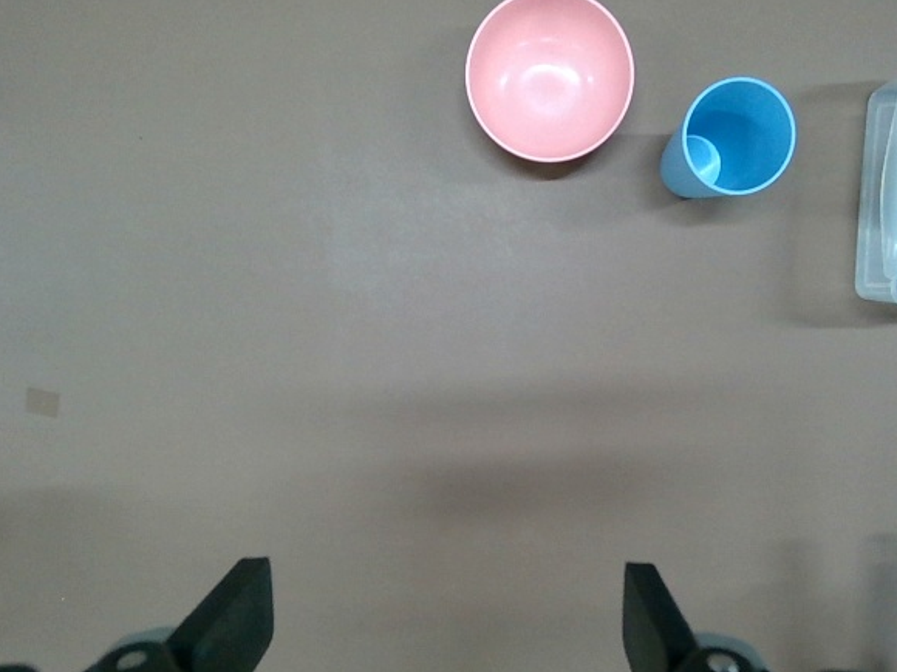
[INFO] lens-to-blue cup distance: 0.514m
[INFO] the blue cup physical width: 0.086m
